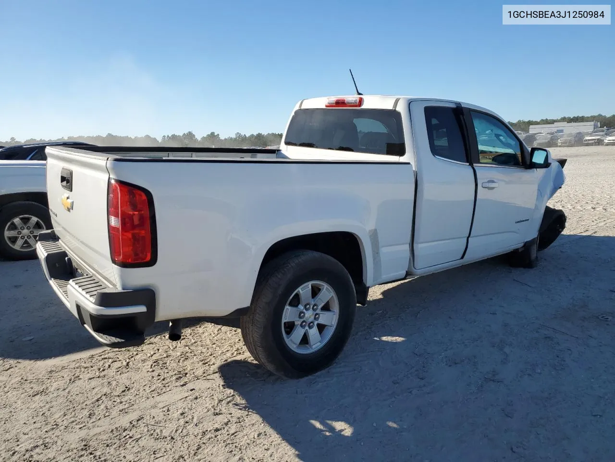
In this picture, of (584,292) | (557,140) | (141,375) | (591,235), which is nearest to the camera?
(141,375)

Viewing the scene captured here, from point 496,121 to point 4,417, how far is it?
495cm

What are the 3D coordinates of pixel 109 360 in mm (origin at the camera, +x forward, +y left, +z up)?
(3664, 1509, -982)

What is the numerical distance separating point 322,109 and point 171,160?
2591 millimetres

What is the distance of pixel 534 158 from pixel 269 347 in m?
3.89

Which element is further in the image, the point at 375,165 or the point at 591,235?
the point at 591,235

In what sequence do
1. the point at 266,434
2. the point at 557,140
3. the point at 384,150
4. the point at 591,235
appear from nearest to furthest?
the point at 266,434 → the point at 384,150 → the point at 591,235 → the point at 557,140

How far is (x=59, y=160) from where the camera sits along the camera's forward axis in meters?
3.49

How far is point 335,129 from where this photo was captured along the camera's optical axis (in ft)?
15.6

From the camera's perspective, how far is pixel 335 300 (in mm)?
3471

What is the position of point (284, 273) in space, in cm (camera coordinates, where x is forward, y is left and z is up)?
(310, 15, -27)

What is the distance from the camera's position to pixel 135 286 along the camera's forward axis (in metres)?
2.62

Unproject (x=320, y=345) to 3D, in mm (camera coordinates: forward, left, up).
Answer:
(3439, -94, -819)

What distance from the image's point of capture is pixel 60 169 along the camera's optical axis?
3441 mm

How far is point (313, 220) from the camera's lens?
3.22m

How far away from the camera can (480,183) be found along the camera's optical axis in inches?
179

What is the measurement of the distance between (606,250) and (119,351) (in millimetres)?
6281

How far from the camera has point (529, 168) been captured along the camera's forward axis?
205 inches

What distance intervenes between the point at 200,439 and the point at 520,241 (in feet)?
13.8

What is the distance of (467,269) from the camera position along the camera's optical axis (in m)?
6.07

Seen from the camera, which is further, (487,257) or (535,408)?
(487,257)

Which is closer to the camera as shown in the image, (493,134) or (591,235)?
(493,134)

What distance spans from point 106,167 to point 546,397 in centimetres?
304
